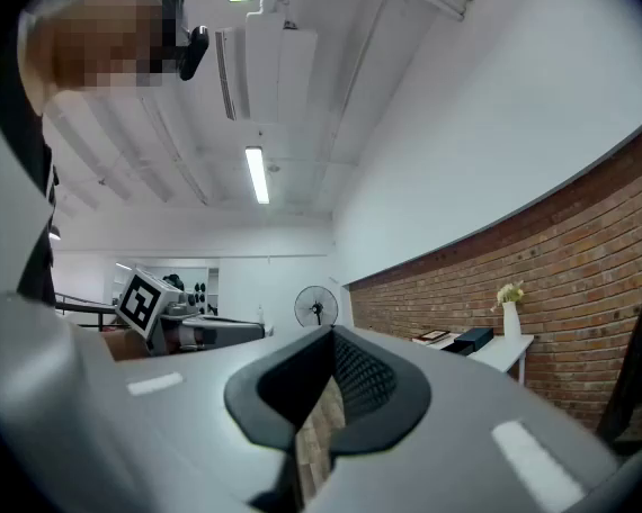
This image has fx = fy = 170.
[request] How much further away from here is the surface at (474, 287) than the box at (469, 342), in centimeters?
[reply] 21
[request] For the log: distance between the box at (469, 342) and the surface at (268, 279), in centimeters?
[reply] 331
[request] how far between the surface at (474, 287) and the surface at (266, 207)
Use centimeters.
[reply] 397
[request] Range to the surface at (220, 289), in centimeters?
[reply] 320
